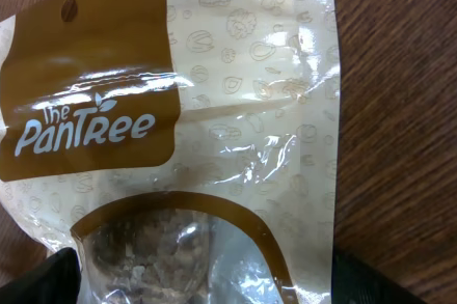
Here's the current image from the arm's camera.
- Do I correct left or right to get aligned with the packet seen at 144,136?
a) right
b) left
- b) left
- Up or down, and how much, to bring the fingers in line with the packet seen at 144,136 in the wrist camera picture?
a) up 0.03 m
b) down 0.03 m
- a) up 0.03 m
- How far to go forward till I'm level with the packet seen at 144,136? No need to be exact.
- 0.01 m.
